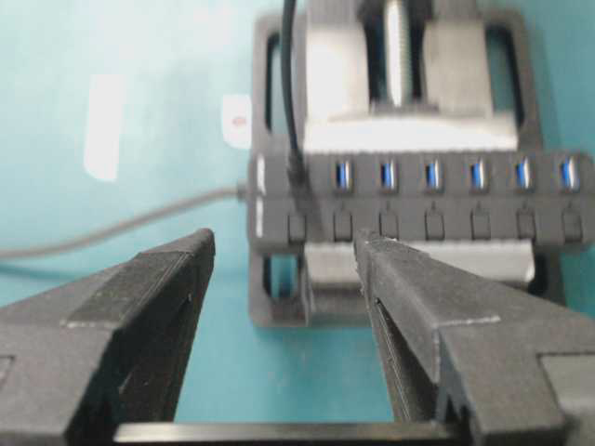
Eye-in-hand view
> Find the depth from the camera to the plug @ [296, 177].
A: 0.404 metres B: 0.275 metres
B: 0.275 metres
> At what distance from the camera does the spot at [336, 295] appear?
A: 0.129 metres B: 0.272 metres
B: 0.272 metres
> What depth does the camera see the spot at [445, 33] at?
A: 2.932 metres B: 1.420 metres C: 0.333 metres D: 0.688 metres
C: 0.333 metres
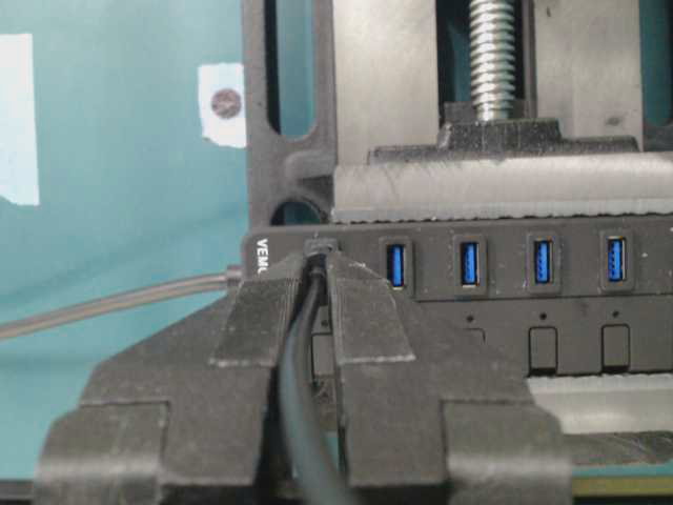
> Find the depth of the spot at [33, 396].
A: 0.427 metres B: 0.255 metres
B: 0.255 metres
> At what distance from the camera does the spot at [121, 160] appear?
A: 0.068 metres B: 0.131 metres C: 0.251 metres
C: 0.251 metres
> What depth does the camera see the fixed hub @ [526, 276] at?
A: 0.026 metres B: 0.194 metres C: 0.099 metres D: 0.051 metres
B: 0.194 metres
